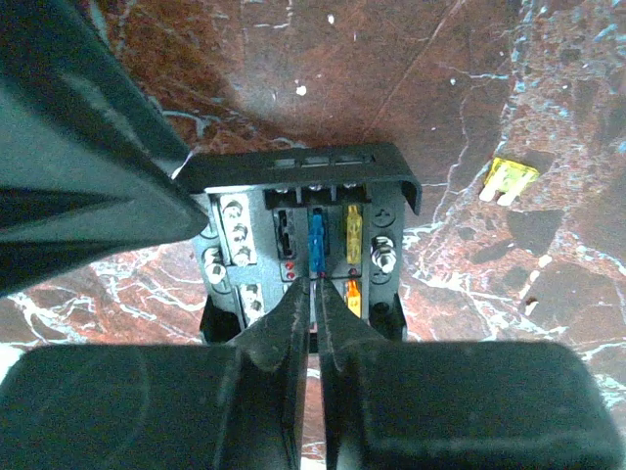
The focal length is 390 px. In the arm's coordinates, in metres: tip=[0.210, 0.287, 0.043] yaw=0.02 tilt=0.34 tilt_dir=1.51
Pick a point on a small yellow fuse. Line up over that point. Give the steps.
Small yellow fuse: at (353, 296)
Where the gripper would land: (301, 243)
Error right in the image ≈ 0.021 m
Error up in the image ≈ -0.009 m
Image right, in the arm's axes = (cos(yaw), sin(yaw)) = (cos(0.02), sin(0.02)) = (1.000, 0.020)
Image up, in the arm's axes = (-sin(yaw), cos(yaw)) = (-0.020, 1.000)
Move = error right × image right + error up × image up = 0.021 × (1.000, 0.020) + (-0.009) × (-0.020, 1.000) = (0.021, -0.009) m
Target = tip + move = (0.210, 0.287) + (0.021, -0.009) = (0.231, 0.278) m
Distance to move = √(0.021² + (-0.009)²) = 0.023 m
Lined up already (within 0.02 m)? 0.023 ≥ 0.02, so no
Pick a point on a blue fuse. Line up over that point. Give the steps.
Blue fuse: at (316, 225)
Where the gripper would land: (301, 243)
Error right in the image ≈ 0.006 m
Error up in the image ≈ 0.025 m
Image right, in the arm's axes = (cos(yaw), sin(yaw)) = (cos(0.02), sin(0.02)) = (1.000, 0.020)
Image up, in the arm's axes = (-sin(yaw), cos(yaw)) = (-0.020, 1.000)
Move = error right × image right + error up × image up = 0.006 × (1.000, 0.020) + 0.025 × (-0.020, 1.000) = (0.005, 0.025) m
Target = tip + move = (0.210, 0.287) + (0.005, 0.025) = (0.215, 0.312) m
Distance to move = √(0.005² + 0.025²) = 0.025 m
Lined up already (within 0.02 m)? 0.025 ≥ 0.02, so no
